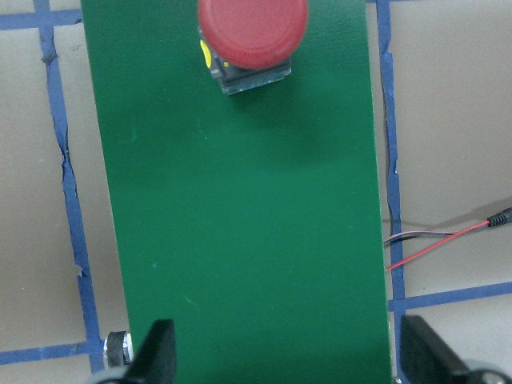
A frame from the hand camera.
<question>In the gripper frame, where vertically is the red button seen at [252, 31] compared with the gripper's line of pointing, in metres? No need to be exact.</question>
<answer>up: 0.12 meters</answer>
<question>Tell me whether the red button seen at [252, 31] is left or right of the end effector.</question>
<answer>left</answer>
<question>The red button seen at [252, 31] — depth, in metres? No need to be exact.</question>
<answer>0.14 meters</answer>
